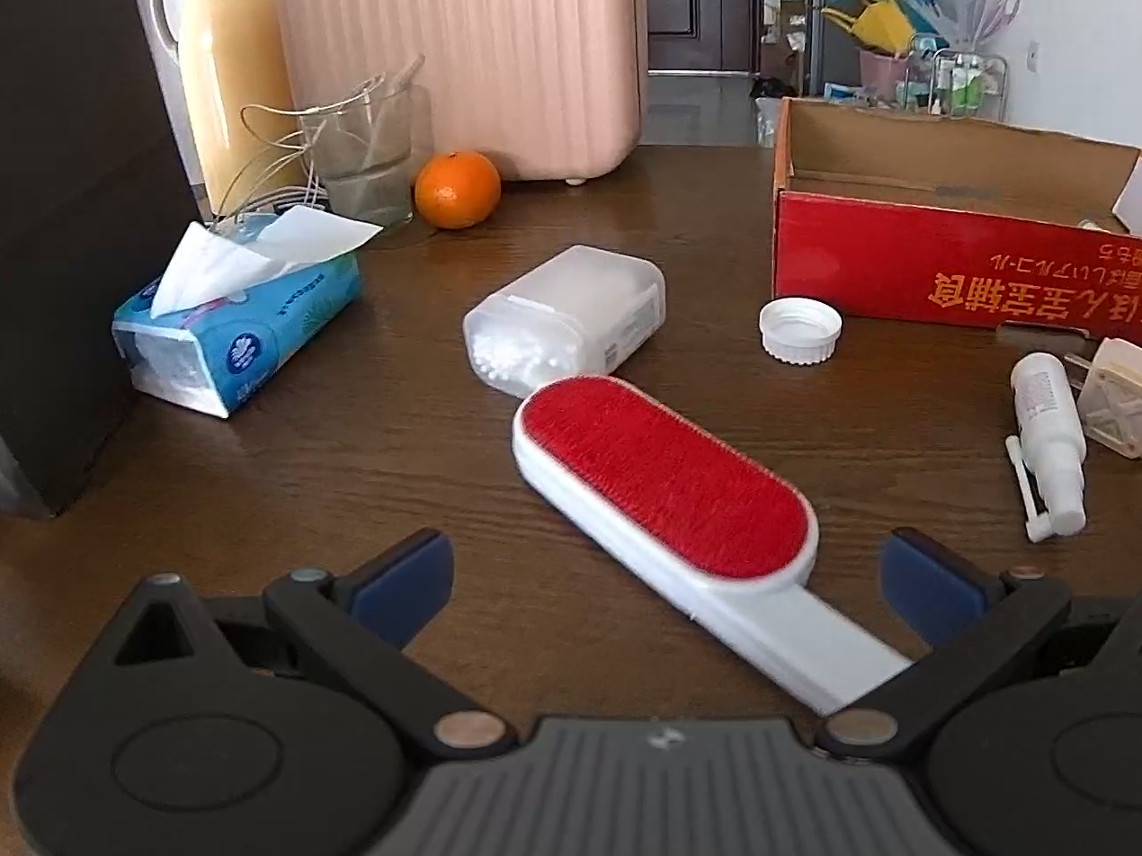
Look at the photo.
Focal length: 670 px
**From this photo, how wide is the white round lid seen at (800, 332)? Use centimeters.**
Best guess: 4.0 centimetres.

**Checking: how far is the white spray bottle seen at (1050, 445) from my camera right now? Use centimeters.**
Around 23.9 centimetres.

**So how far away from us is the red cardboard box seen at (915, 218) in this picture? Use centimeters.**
Its depth is about 31.6 centimetres.

